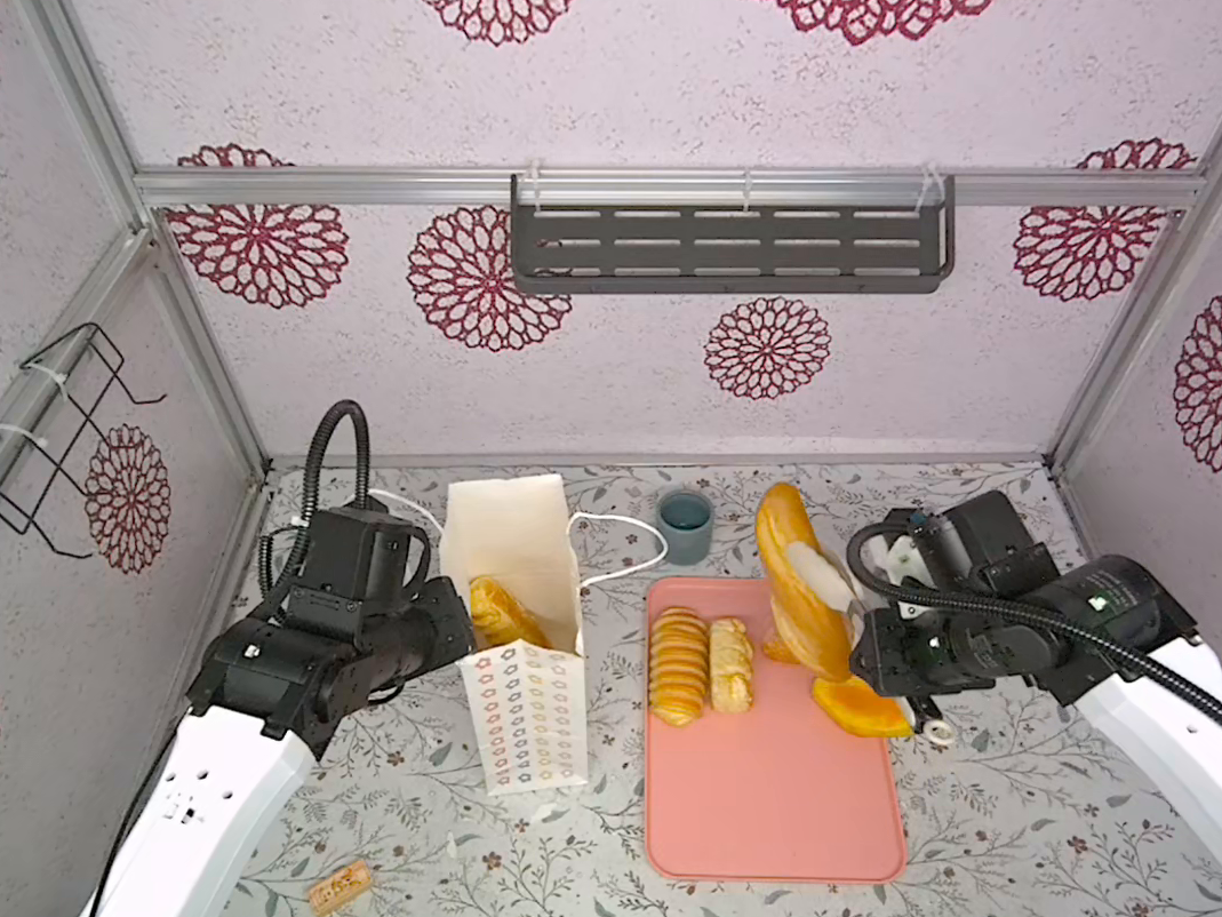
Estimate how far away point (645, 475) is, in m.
1.237
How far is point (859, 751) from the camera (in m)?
0.935
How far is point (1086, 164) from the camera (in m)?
0.951
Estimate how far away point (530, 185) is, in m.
0.934
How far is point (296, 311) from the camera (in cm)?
109.0
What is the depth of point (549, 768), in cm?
90.7
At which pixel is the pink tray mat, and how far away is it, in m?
(771, 789), 0.897 m
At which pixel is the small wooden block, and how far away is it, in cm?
(354, 880), 84.6 cm
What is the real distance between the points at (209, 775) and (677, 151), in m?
0.788
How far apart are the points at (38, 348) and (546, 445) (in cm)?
63.7
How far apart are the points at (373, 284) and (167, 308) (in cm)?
24.9
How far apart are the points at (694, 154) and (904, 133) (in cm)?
22.8
